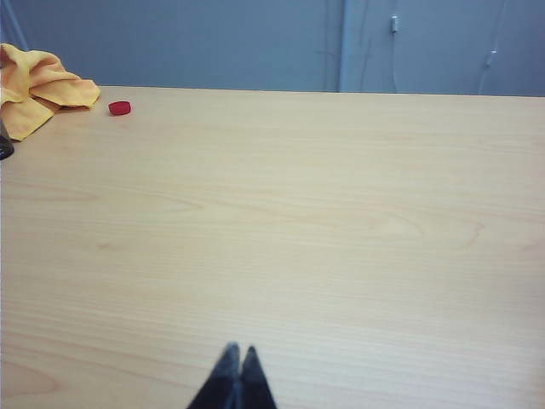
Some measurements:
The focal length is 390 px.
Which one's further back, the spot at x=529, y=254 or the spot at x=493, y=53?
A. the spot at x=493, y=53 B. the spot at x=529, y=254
A
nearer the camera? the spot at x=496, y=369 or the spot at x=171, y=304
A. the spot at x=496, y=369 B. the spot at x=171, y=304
A
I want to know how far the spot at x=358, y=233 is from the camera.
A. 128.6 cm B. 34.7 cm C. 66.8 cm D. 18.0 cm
B
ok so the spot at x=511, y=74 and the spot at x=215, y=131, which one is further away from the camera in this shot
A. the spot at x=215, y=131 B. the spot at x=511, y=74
B
